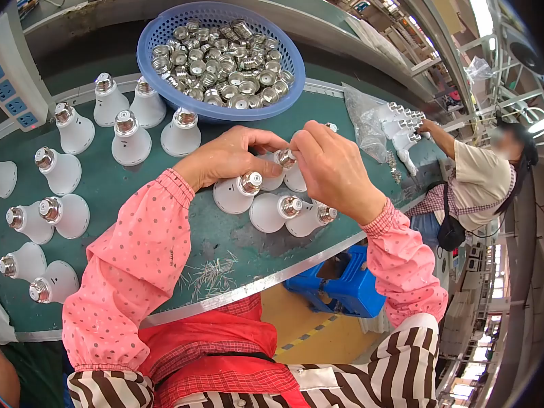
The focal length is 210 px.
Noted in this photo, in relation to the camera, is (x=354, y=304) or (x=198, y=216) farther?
(x=354, y=304)

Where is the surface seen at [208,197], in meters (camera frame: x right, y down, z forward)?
(-0.097, -0.011, 0.311)

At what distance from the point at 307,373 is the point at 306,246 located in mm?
227

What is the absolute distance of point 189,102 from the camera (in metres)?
0.224

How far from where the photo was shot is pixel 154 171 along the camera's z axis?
0.276 metres

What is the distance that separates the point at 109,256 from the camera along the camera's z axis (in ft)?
0.521

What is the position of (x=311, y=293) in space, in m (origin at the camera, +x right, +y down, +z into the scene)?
(0.221, 0.482, 1.052)

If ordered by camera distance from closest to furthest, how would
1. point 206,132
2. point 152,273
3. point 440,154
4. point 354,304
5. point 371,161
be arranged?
point 152,273 → point 206,132 → point 371,161 → point 354,304 → point 440,154

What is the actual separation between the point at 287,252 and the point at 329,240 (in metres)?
0.103

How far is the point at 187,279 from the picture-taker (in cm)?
27.2

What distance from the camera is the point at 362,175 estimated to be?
0.235m

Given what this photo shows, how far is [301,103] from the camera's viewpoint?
0.448 m

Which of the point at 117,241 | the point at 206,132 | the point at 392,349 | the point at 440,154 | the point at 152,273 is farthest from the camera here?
the point at 440,154

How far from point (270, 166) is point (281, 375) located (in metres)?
0.294

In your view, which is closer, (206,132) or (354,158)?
(354,158)

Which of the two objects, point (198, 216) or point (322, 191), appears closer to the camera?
point (322, 191)

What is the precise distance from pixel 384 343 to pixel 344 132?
48.4cm

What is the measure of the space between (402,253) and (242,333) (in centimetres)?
35.7

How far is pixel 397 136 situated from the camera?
0.643 m

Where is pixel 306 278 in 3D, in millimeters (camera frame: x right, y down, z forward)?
(187, 392, 1044)

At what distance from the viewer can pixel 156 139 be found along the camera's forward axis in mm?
279

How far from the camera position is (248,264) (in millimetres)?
320

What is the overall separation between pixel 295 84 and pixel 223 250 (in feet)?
0.968
